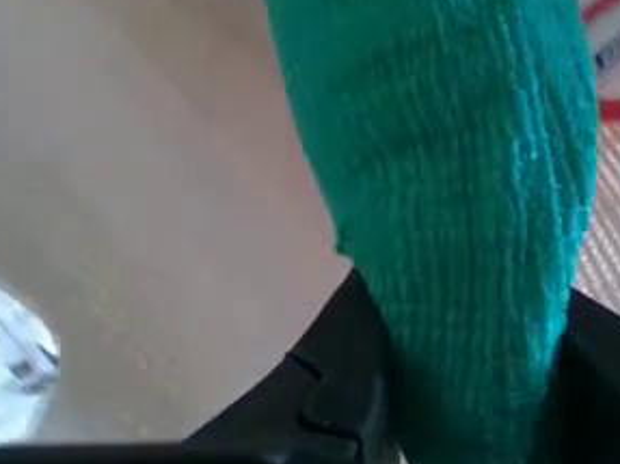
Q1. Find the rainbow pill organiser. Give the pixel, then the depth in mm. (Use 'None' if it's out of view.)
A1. None

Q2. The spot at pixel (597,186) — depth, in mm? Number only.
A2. 198

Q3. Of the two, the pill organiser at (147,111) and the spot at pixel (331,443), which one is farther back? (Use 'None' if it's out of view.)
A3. None

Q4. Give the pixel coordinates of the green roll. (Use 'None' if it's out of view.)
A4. (433,106)

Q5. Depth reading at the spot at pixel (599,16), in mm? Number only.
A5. 171

